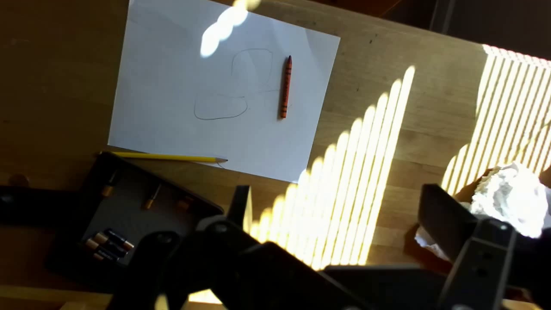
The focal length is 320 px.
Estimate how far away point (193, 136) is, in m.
0.44
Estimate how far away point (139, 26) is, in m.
0.41
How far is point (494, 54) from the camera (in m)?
0.50
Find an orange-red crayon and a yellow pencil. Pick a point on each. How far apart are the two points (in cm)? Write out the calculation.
Orange-red crayon: at (286, 88), depth ≈ 44.8 cm
Yellow pencil: at (172, 157), depth ≈ 44.1 cm
Gap across the image ≈ 18.6 cm
Depth gap = 44.8 - 44.1 = 0.7 cm
Total distance = sqrt(gap across the image^2 + depth gap^2) = sqrt(18.6^2 + 0.7^2) = 18.6 cm
